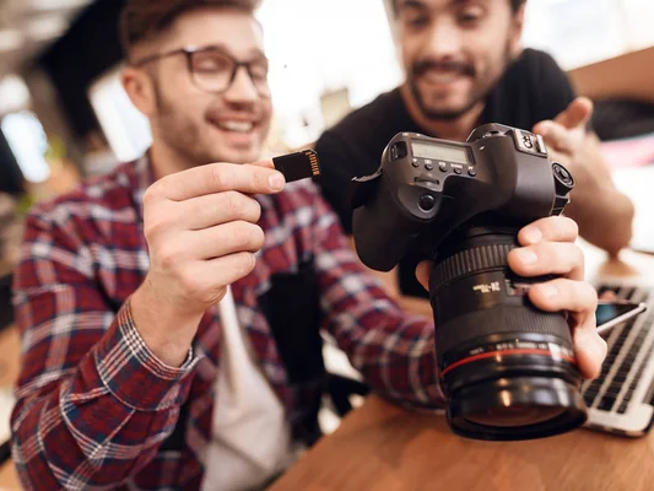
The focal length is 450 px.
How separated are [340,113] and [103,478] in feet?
1.44

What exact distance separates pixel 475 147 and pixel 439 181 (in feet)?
0.15

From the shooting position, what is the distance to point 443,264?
0.34 meters

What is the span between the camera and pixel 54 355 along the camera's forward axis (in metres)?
0.53

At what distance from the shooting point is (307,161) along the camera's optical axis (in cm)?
34

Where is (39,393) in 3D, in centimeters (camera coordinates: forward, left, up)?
(50, 32, -16)

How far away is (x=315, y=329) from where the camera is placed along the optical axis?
0.75 metres

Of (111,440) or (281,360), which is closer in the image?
(111,440)

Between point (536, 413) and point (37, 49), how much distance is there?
5.13m

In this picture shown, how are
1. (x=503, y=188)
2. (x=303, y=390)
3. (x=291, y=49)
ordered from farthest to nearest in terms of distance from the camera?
(x=303, y=390) → (x=291, y=49) → (x=503, y=188)

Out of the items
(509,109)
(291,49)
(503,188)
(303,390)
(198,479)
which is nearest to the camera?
(503,188)

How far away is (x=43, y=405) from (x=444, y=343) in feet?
1.37

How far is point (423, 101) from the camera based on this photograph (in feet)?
1.31

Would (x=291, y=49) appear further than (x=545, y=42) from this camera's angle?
No

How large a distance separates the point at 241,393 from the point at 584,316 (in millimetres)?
482

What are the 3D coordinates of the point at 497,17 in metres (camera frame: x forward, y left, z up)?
(0.42, -0.16, 0.21)

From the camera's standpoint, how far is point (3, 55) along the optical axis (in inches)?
147

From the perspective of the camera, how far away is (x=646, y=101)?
2.79 feet

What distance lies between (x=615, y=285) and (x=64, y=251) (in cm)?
76

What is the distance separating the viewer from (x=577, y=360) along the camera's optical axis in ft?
1.03

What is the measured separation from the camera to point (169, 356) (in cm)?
41

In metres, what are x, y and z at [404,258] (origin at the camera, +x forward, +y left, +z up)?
(0.38, -0.07, -0.01)

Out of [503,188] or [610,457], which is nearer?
[503,188]
